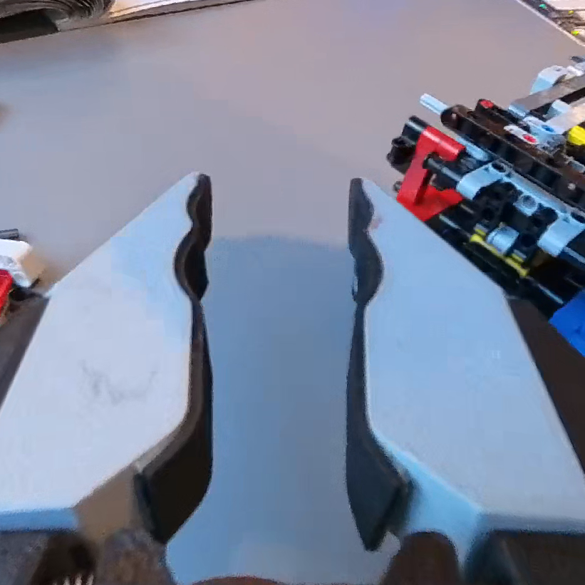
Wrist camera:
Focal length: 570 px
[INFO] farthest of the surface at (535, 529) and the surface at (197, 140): the surface at (197, 140)
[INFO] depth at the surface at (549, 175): 20.7 centimetres
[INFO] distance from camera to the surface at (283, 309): 22.8 centimetres
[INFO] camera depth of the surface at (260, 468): 18.7 centimetres
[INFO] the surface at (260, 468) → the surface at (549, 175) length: 14.4 centimetres
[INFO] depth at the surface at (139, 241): 10.6 centimetres
